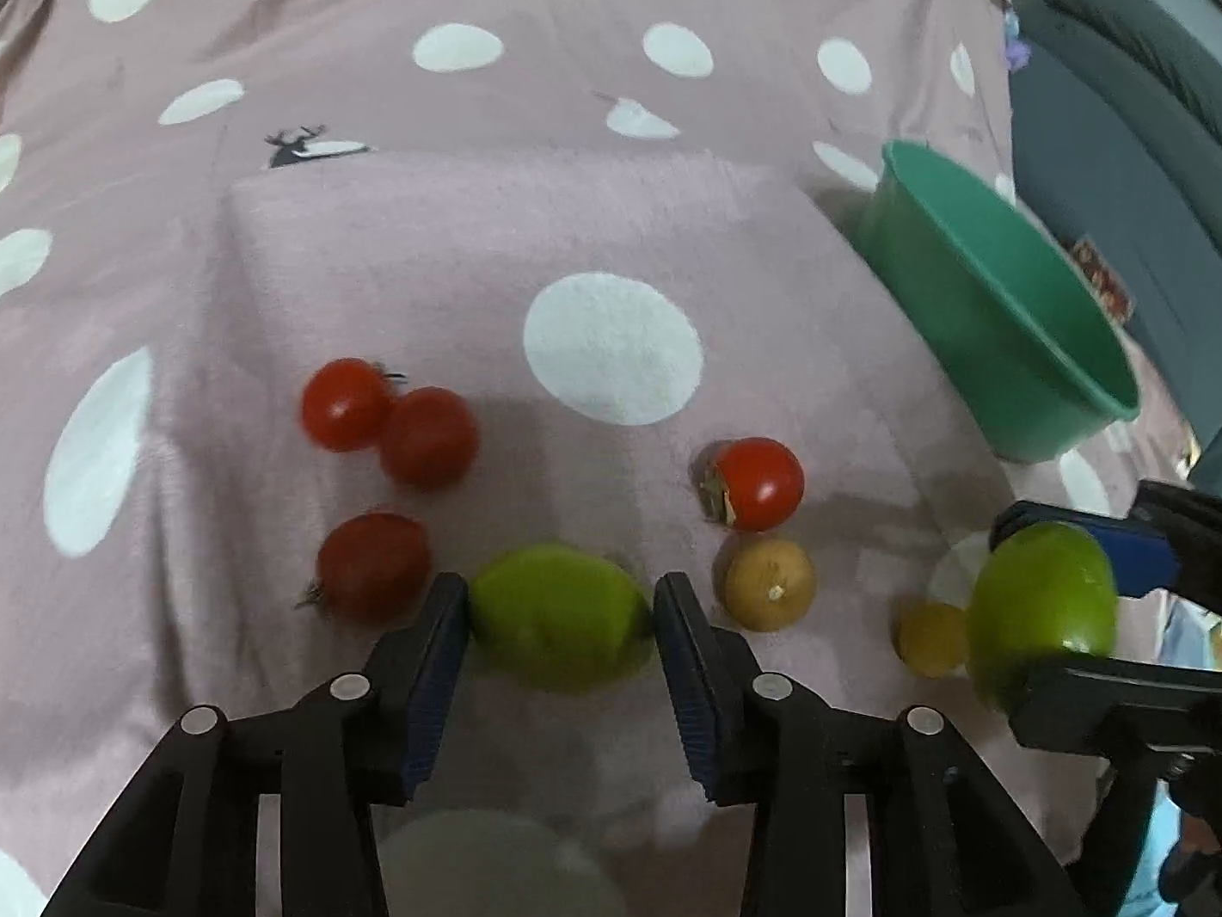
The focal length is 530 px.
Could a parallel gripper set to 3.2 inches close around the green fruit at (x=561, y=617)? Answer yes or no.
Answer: Yes.
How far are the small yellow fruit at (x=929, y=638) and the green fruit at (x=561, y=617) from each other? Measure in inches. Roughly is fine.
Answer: 5
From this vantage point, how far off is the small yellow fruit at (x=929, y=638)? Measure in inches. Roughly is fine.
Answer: 5
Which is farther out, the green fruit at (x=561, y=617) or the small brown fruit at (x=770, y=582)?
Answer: small brown fruit
